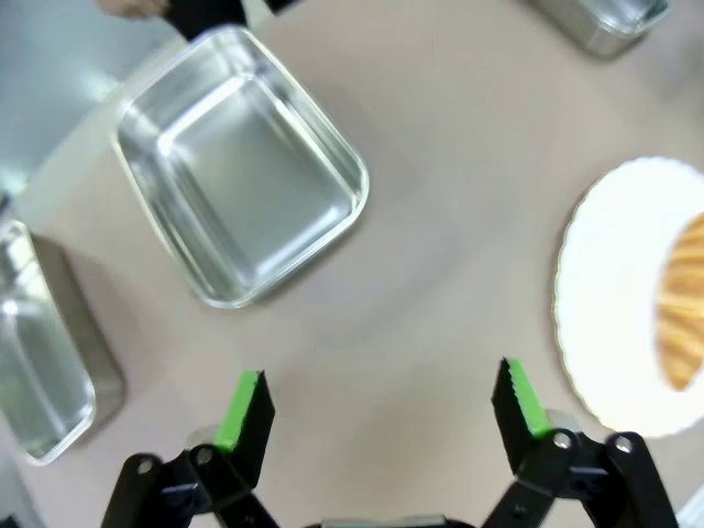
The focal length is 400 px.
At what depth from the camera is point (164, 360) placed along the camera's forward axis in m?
0.284

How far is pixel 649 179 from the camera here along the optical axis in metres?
0.254

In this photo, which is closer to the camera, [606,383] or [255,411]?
[255,411]

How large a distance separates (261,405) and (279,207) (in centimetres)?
18.5

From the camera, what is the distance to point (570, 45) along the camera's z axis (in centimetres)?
28.3

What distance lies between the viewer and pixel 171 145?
293mm

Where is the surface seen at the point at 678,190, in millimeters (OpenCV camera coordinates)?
(275, -67, 252)

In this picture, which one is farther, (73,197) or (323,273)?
(73,197)

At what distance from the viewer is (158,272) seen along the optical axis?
0.292 meters

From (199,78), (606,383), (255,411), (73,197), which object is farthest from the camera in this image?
(73,197)

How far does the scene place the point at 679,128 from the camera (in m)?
0.266

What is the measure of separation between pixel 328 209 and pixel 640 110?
0.965ft

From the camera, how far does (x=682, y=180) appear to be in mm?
250

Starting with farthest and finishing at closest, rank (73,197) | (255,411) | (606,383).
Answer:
(73,197) > (606,383) > (255,411)

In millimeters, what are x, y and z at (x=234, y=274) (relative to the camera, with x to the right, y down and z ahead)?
(-85, 3, 282)

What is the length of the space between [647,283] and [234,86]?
14.39 inches

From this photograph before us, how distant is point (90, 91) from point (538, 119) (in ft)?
6.037

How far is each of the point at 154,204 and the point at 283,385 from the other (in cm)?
15.6

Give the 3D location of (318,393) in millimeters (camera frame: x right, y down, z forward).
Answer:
(-24, 87, 272)

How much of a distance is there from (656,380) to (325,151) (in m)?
0.315

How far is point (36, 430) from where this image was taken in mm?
257

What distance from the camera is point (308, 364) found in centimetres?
27.5
